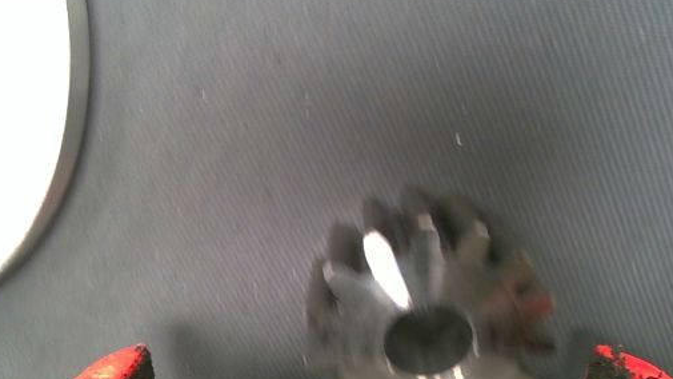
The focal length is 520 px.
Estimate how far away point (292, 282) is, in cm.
10.8
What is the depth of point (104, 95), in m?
0.10
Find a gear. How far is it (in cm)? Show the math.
Pixel: (427, 311)
Opposite edges: (308, 317), (539, 322)
Span in the image = sqrt((539 - 308)^2 + (322 - 317)^2) = 231 px
Actual span ≈ 4.0 cm
Distance = focal length * actual span / span in the image = 520 * 4.0 / 231 = 9.0 cm
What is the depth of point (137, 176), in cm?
10.2
